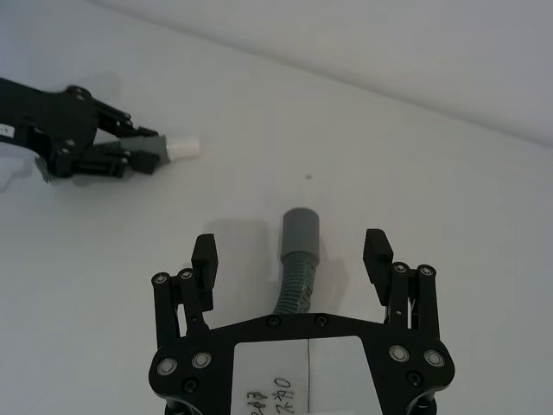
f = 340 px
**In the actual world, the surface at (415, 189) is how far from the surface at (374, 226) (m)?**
Best guess: 0.057 metres.

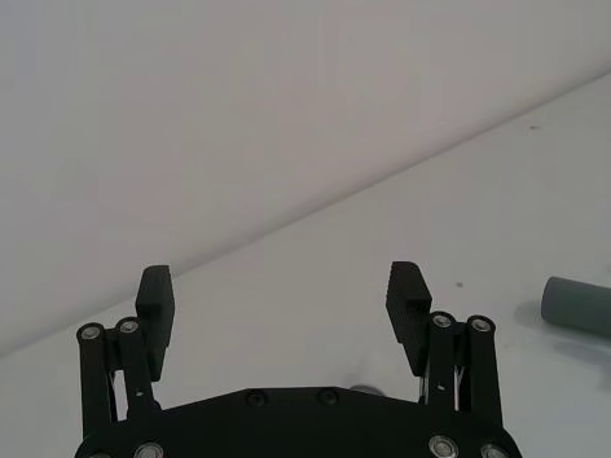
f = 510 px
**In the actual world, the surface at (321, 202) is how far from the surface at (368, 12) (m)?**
Best guess: 0.169 metres.

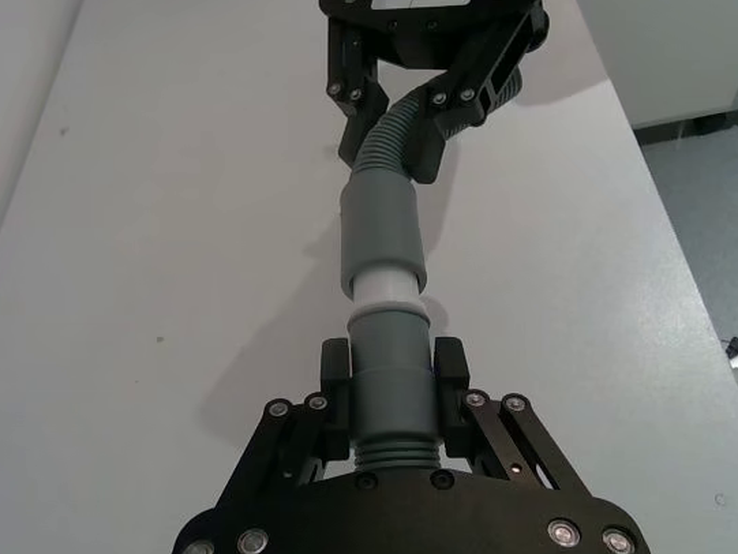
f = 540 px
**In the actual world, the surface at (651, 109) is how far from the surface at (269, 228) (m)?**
Best guess: 1.155 metres.

